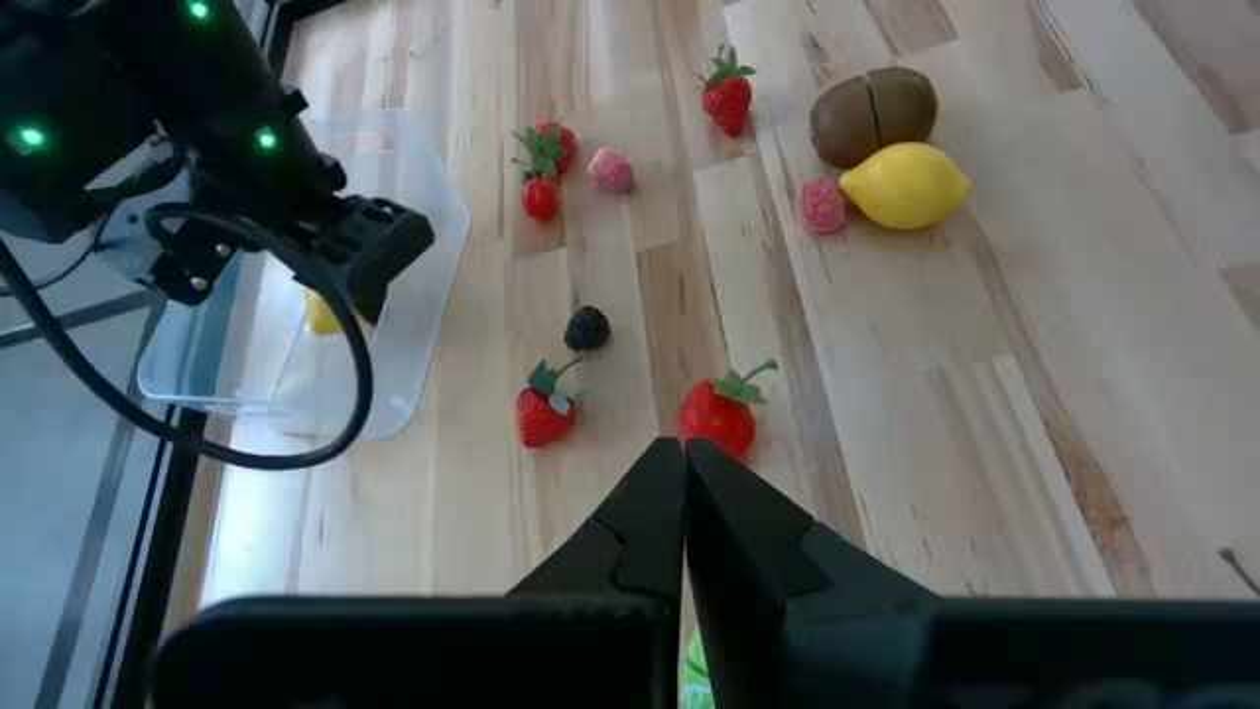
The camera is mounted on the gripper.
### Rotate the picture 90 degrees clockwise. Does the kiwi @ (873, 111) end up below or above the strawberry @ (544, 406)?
below

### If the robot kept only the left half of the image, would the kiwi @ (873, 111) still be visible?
no

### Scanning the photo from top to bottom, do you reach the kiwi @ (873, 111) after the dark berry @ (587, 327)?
no

